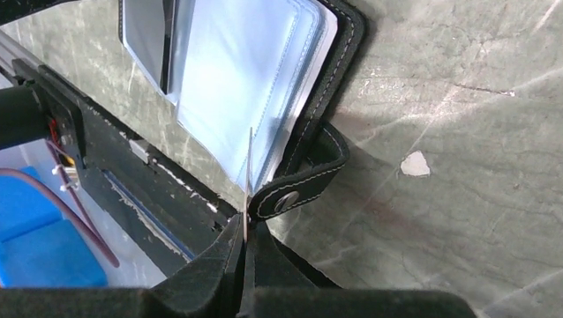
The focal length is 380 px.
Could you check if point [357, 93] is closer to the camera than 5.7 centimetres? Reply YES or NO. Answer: NO
